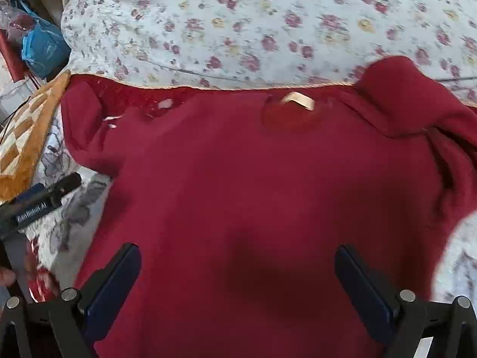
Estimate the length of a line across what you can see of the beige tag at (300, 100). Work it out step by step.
Actual size ≈ 4.4 cm
Endpoints: (284, 96), (314, 104)
Size in pixels = √((314 - 284)² + (104 - 96)²) = 31 px
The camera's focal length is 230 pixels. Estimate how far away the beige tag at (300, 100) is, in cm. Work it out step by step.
Distance from the camera = focal length × actual size / size in pixels = 230 × 4.4 / 31 = 32.6 cm
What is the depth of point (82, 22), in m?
0.49
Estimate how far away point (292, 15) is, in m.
0.31
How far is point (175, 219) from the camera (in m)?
0.23
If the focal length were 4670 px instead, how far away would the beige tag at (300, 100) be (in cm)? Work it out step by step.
Distance from the camera = focal length × actual size / size in pixels = 4670 × 4.4 / 31 = 662.8 cm
